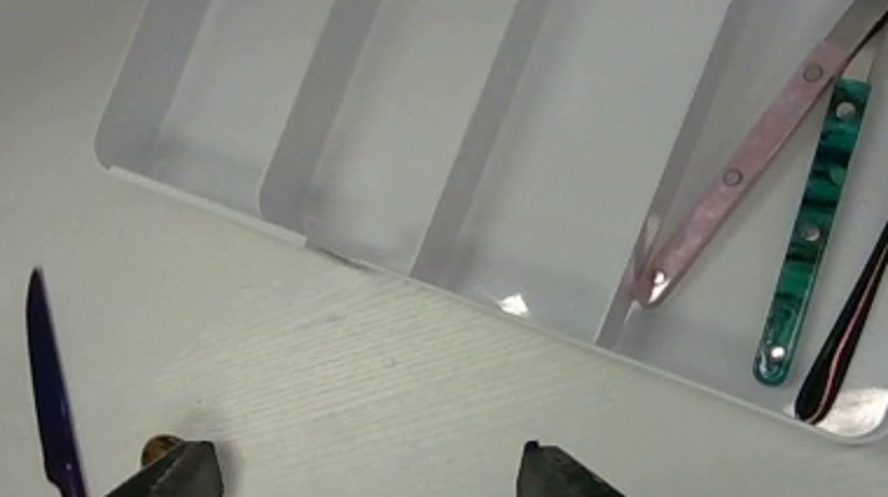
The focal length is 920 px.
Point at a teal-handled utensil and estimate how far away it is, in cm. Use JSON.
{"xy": [805, 234], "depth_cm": 33.3}
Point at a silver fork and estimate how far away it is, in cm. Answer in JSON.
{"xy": [723, 199], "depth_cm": 34.9}
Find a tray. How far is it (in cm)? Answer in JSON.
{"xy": [325, 82], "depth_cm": 43.1}
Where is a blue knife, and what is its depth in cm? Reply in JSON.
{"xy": [45, 362], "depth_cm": 48.9}
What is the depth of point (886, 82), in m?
0.334
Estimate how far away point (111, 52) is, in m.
0.501
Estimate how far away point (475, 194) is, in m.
0.398
